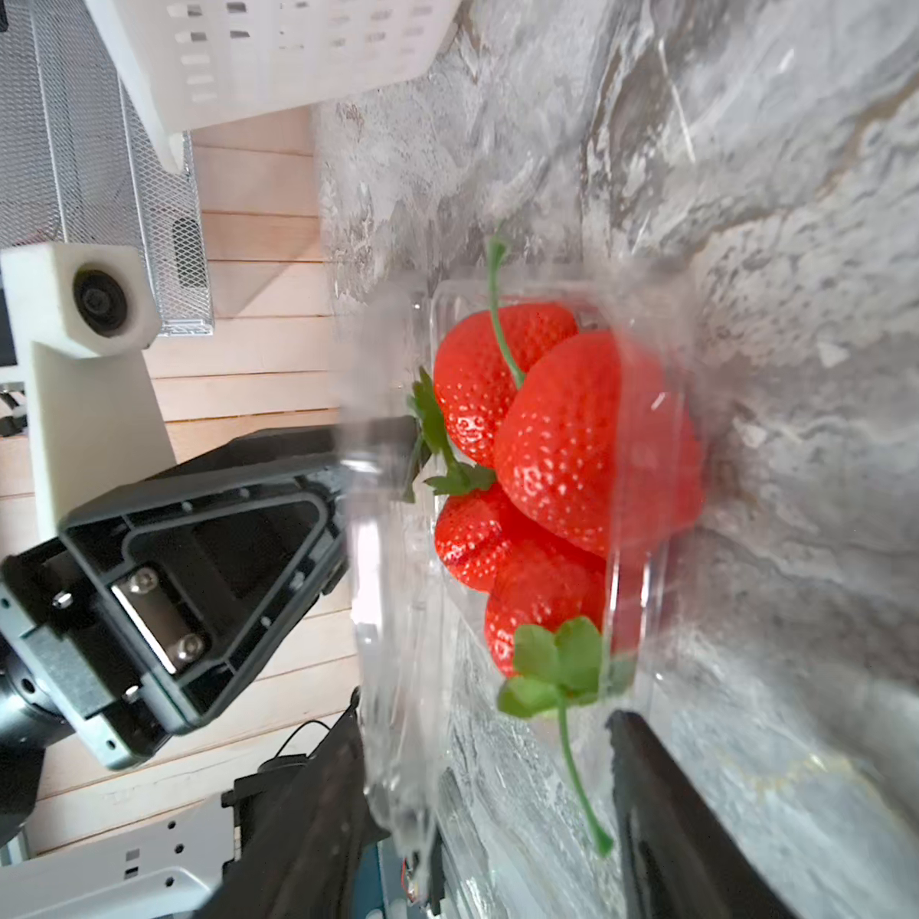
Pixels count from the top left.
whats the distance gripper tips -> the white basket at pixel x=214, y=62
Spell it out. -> eight inches
